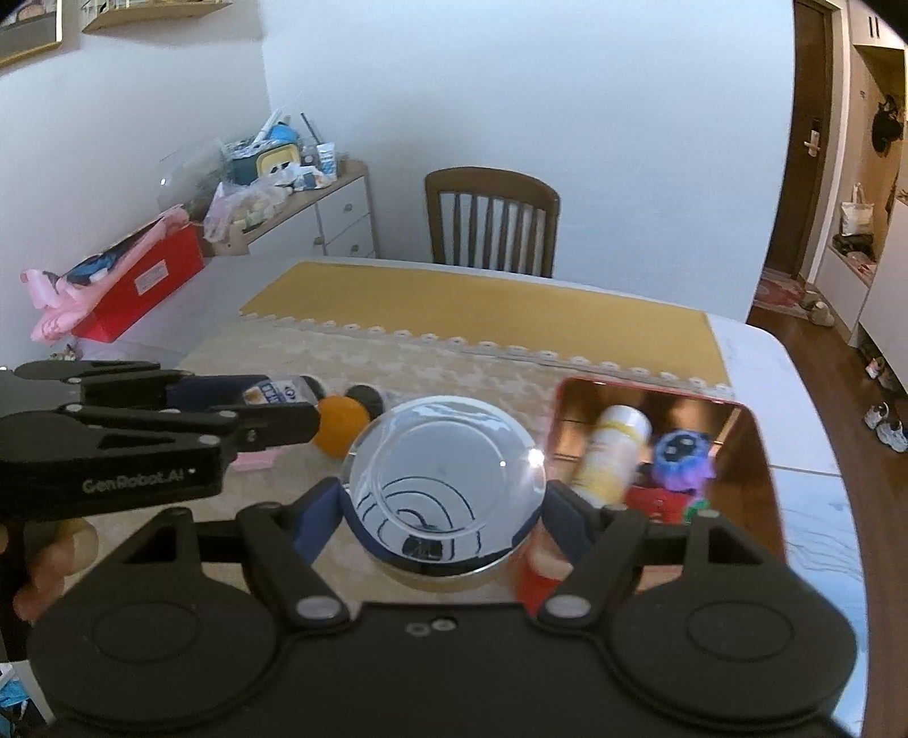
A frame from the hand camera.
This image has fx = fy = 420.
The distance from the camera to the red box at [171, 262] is 67.2 centimeters.
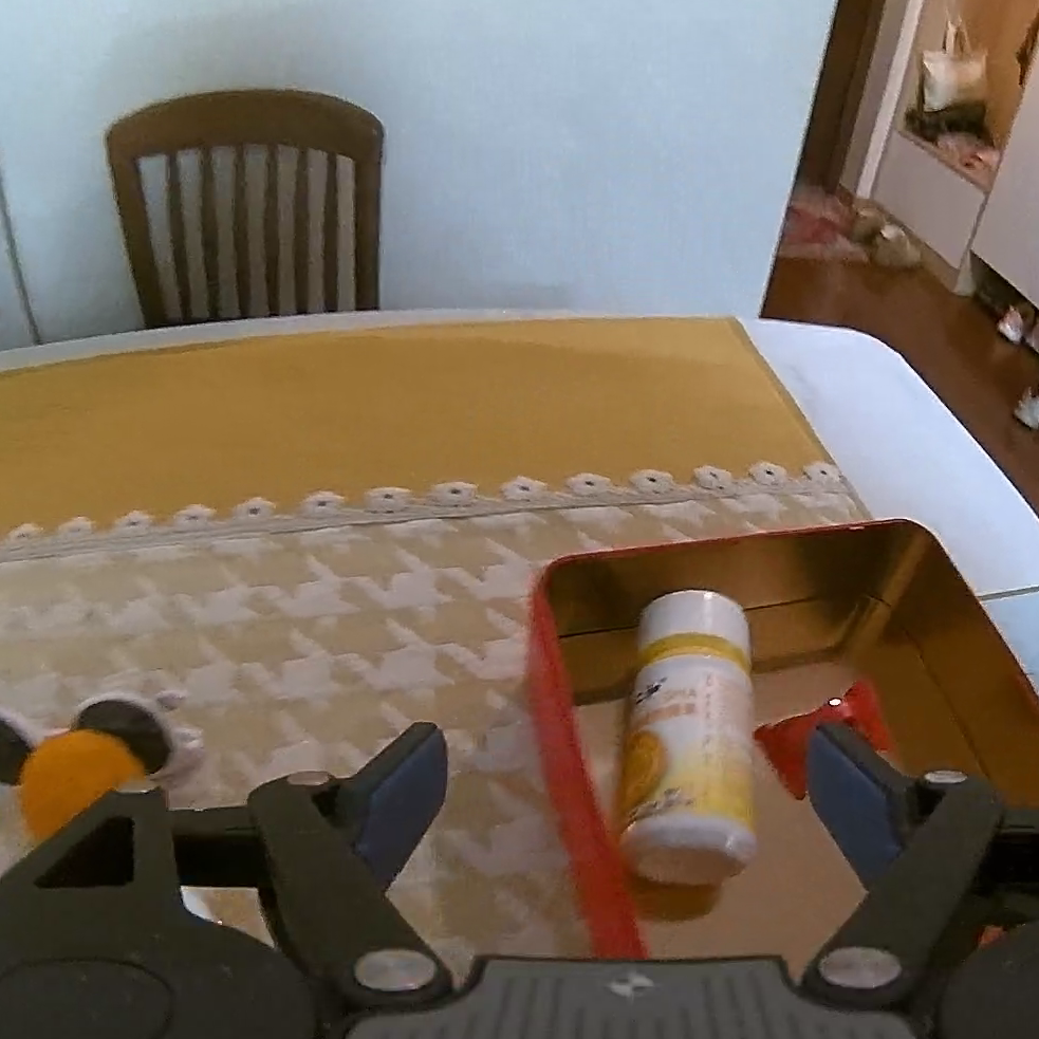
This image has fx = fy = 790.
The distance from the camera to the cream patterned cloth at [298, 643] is 32.4 centimeters.
